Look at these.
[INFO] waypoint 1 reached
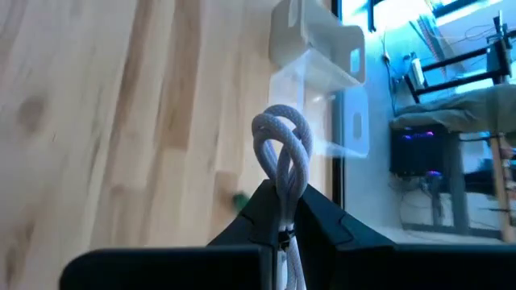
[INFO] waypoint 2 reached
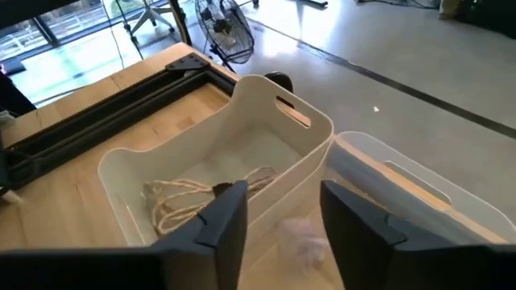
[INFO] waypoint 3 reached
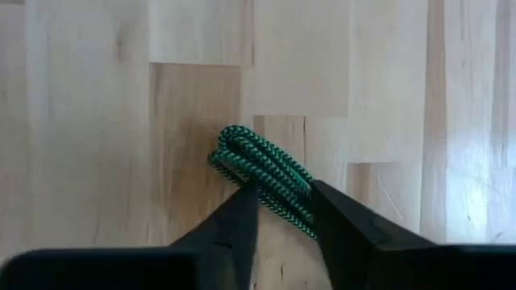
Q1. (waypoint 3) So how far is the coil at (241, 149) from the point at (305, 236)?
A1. 0.2 ft

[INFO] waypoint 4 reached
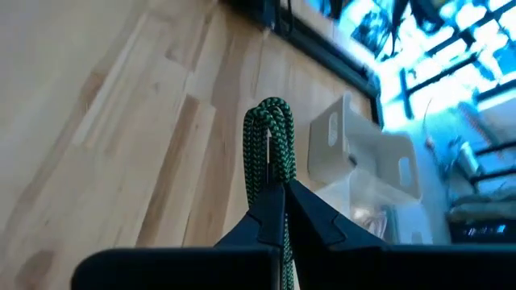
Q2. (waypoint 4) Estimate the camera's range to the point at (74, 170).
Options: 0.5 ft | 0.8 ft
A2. 0.8 ft

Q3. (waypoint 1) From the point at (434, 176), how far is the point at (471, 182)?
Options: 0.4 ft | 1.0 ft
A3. 1.0 ft

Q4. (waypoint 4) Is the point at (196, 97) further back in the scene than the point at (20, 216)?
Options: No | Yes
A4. Yes

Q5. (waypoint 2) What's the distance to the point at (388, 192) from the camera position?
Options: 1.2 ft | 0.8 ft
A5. 0.8 ft

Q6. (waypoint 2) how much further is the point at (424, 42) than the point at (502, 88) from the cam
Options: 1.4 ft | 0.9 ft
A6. 1.4 ft

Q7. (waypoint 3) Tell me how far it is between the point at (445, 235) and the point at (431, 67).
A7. 0.3 ft

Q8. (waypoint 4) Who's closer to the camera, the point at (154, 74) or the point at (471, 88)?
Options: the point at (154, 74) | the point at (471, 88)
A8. the point at (154, 74)

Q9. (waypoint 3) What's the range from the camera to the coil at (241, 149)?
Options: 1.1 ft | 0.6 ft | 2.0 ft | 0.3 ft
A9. 0.3 ft

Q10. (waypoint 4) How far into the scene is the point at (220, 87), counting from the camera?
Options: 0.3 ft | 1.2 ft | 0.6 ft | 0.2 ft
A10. 1.2 ft

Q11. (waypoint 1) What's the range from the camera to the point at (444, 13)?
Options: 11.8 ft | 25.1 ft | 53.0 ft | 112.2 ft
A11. 11.8 ft

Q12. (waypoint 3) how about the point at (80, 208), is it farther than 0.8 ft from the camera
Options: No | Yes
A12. No

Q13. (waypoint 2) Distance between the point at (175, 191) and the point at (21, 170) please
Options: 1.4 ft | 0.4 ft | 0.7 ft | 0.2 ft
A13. 0.7 ft

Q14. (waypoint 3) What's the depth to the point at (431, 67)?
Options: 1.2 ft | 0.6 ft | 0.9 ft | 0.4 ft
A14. 0.4 ft

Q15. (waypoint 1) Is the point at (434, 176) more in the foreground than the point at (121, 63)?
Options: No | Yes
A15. No

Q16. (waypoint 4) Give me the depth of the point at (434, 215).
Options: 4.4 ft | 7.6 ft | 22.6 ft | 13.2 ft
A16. 7.6 ft

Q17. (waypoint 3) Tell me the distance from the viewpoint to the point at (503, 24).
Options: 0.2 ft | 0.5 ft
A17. 0.5 ft

